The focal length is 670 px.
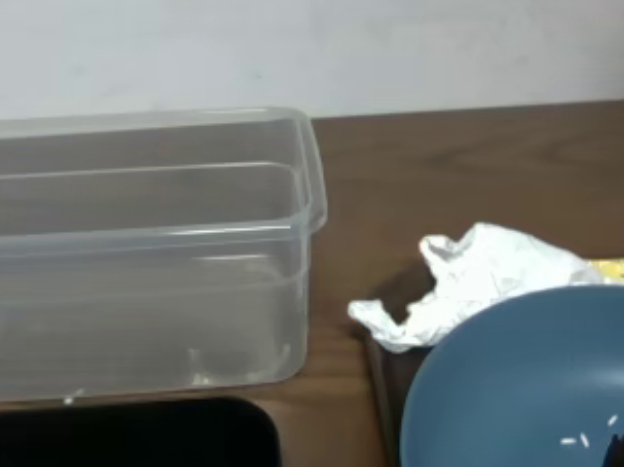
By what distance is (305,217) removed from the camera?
28.2 cm

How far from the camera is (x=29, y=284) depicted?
0.951 ft

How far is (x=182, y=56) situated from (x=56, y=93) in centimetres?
11.8

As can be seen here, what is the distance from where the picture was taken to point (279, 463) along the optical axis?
24.3 cm

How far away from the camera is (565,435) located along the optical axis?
295 mm

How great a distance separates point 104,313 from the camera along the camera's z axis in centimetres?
30.3

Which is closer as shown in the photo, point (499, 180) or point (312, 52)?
point (499, 180)

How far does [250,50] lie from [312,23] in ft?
0.19

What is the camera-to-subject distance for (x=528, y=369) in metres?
0.31

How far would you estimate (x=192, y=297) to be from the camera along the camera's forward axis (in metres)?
0.30

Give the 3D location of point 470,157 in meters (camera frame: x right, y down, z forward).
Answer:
(0.129, -0.062, 0.548)

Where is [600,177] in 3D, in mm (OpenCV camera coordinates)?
(218, -42, 511)

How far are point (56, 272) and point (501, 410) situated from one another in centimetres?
20.3

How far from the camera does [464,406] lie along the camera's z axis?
283 mm

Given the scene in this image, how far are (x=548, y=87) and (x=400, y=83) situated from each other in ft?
0.47

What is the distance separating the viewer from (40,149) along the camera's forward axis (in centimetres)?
39.1

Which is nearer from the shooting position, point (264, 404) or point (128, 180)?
point (264, 404)

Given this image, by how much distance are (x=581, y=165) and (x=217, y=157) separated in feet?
0.99

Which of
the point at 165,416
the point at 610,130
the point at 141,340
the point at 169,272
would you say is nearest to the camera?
the point at 165,416

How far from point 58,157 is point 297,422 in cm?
21.2

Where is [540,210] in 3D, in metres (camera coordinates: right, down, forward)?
(0.160, -0.016, 0.474)

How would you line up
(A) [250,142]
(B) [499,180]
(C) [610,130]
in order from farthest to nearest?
1. (C) [610,130]
2. (B) [499,180]
3. (A) [250,142]

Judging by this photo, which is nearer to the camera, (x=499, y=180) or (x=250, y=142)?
(x=250, y=142)
